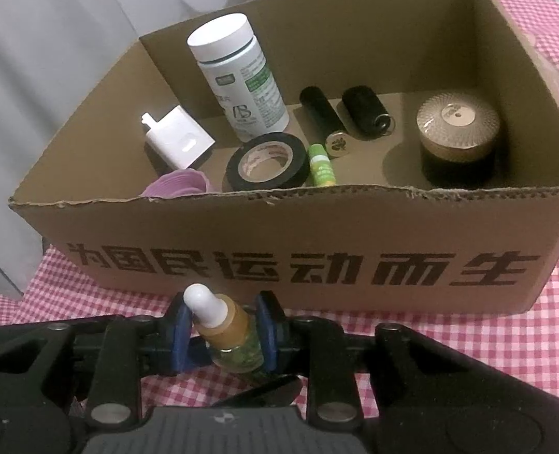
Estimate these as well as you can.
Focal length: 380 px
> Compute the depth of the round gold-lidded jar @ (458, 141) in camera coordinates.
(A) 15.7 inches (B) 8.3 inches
(B) 8.3 inches
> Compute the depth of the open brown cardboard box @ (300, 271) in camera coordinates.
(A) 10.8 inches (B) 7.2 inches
(B) 7.2 inches
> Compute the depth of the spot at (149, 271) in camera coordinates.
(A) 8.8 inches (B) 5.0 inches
(A) 8.8 inches
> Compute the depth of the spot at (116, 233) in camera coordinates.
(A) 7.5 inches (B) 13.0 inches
(A) 7.5 inches
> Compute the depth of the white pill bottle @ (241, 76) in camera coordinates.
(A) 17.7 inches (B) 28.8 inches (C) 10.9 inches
(C) 10.9 inches
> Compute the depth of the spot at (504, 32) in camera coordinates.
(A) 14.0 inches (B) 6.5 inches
(B) 6.5 inches
